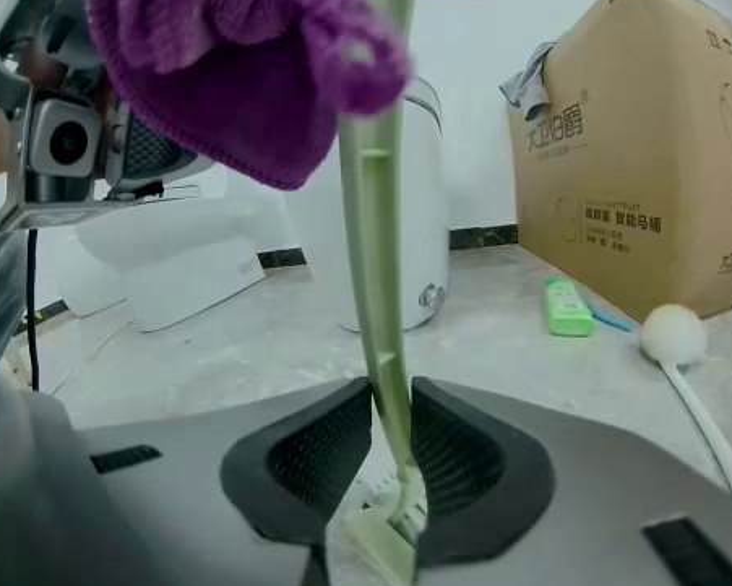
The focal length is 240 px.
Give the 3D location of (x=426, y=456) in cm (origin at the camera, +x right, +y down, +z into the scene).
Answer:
(2.4, 7.2, 9.5)

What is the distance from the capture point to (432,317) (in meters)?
0.528

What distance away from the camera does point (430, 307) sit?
48.7cm

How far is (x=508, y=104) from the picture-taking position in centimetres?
70.9

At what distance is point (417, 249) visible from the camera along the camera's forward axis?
1.411ft

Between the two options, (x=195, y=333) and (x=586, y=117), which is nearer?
(x=586, y=117)

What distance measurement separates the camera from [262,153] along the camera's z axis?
0.069 meters

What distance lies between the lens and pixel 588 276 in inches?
18.25

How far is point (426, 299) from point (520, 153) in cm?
75.2

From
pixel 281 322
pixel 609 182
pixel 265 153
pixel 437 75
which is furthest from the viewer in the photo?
pixel 437 75

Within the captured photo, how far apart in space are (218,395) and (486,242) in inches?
42.53

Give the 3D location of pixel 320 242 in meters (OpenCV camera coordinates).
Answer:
(-0.083, -0.089, 0.433)

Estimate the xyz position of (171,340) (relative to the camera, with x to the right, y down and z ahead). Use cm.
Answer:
(-57.8, 14.9, 64.2)

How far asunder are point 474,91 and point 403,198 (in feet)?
2.827

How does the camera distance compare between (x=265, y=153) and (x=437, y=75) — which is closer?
(x=265, y=153)

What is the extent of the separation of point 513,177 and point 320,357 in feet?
3.325

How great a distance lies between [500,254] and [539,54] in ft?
2.271

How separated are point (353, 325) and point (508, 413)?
44.2cm

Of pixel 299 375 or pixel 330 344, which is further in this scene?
pixel 330 344

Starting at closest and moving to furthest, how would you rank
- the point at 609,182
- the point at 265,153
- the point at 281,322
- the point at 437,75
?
the point at 265,153
the point at 609,182
the point at 281,322
the point at 437,75

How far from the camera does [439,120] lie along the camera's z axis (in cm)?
41.4

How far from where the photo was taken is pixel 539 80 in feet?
1.382

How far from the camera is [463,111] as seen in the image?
0.804 meters
